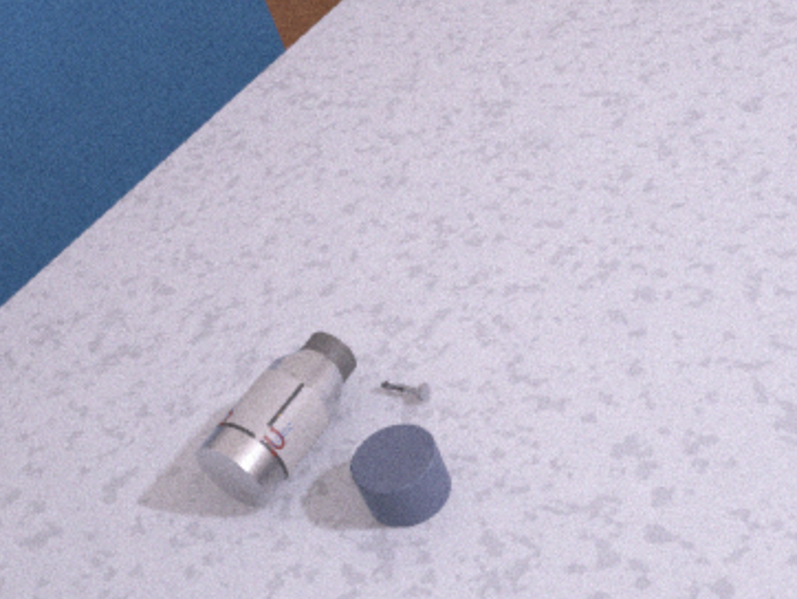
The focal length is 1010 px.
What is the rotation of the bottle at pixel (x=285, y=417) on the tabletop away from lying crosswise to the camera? 57 deg
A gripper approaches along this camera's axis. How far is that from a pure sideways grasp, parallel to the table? 37 deg
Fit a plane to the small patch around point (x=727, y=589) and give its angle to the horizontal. 0 deg
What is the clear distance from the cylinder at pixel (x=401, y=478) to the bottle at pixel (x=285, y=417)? 3.7 cm
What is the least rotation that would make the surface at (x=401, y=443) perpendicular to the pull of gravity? 0 deg
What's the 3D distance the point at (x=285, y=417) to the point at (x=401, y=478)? 7.7 cm
